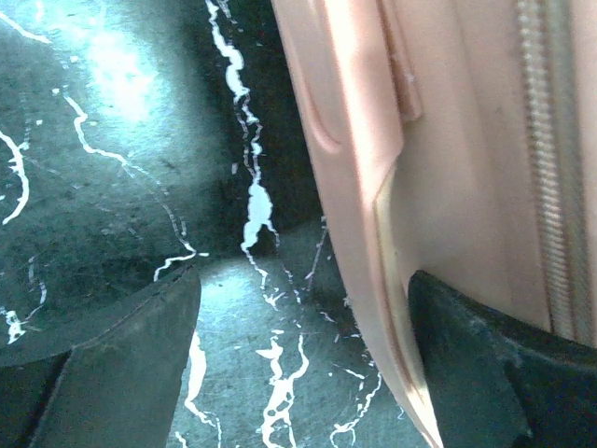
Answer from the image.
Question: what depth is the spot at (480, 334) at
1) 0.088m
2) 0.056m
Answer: 1

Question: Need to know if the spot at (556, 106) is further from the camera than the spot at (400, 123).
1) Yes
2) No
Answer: 2

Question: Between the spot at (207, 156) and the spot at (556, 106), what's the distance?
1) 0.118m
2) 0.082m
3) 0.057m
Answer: 1

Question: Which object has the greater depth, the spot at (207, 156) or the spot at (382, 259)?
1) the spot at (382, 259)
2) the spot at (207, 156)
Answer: 2

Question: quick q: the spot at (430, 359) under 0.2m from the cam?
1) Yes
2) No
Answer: 1

